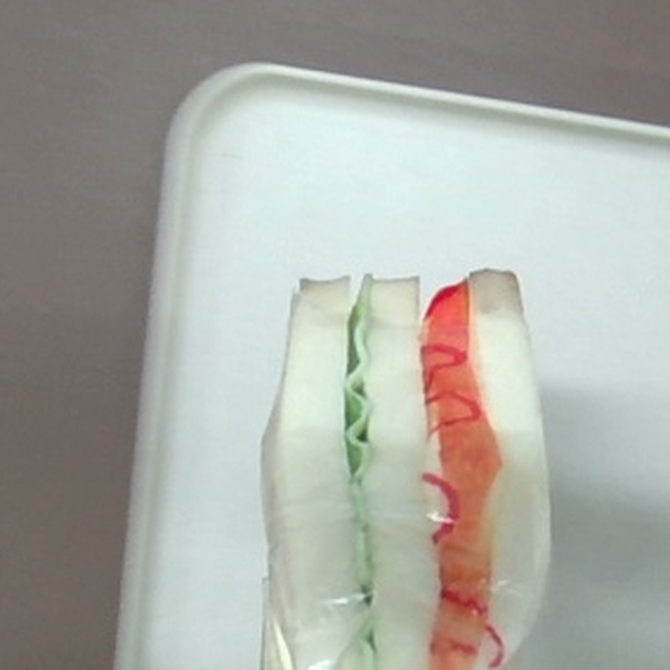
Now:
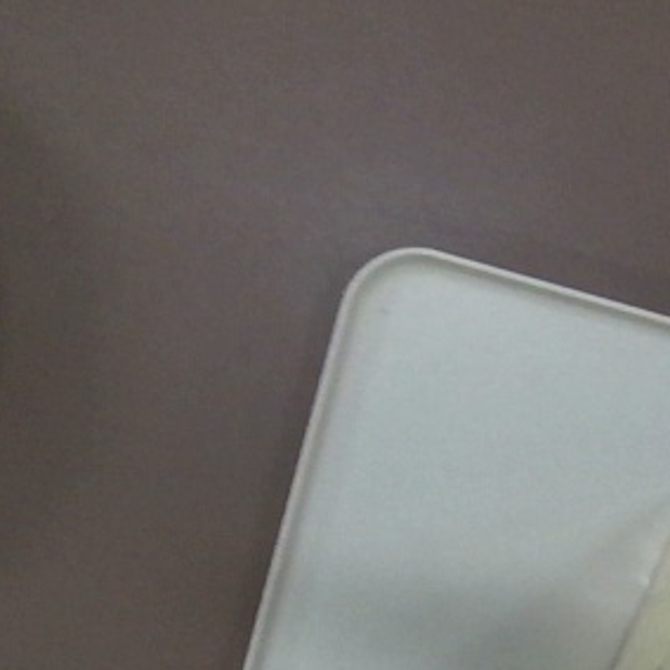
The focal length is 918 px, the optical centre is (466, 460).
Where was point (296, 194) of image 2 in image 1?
[104, 21]
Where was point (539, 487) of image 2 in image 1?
hidden
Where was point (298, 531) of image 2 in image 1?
[169, 440]
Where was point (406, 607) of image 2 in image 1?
hidden
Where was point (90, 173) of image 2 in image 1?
out of view
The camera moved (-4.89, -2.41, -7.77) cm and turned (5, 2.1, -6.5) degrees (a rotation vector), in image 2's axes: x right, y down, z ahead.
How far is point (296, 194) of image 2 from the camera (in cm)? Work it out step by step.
Match in image 1: (104, 21)
Lens distortion: small
Without the rotation = (104, 21) rotated by (-5, -2.1, 6.5) degrees = (126, 72)
Disparity in x = 126 - 296 = -170 px
Pixels from centre = 126 - 466 = -340 px
Depth = (focal length * move right - pixels from centre * move ahead) / disparity = (918 * (-4.89) - (-340) * (-7.77)) / (-170) = (-4489.02 - 2641.8) / (-170) = -7130.82 / (-170) = 41.9 cm
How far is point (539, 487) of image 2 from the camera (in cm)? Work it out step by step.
Match in image 1: hidden, so can't triangulate
Depth: about 42.2 cm
